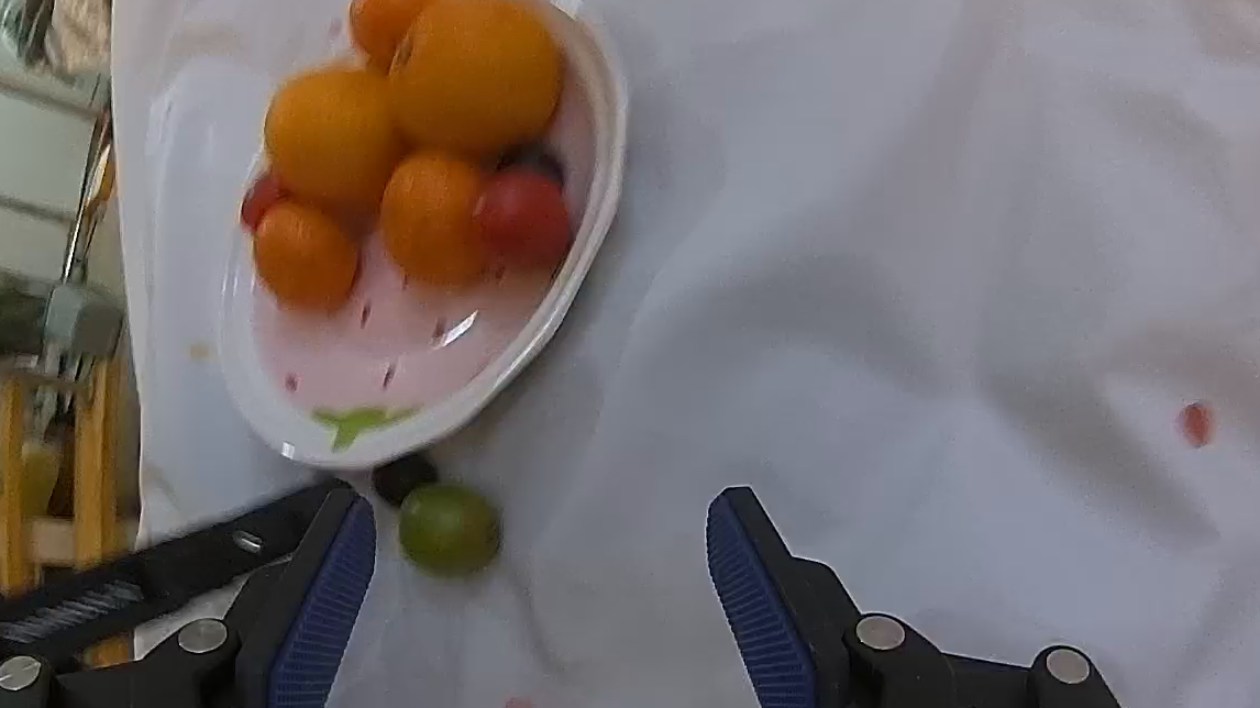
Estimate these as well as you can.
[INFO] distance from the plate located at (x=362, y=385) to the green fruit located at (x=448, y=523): 7.5 centimetres.
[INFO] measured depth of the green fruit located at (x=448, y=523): 19.3 centimetres.
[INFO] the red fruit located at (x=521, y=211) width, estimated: 2.7 centimetres.
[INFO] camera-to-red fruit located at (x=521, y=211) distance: 19.3 centimetres.
